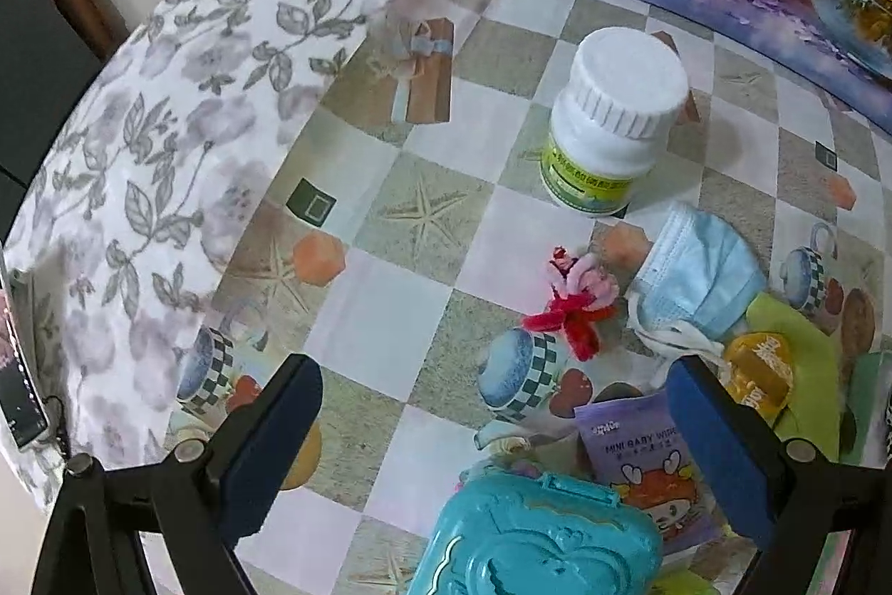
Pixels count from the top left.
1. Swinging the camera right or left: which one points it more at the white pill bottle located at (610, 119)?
right
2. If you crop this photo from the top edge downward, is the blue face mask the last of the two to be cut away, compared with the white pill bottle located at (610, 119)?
yes
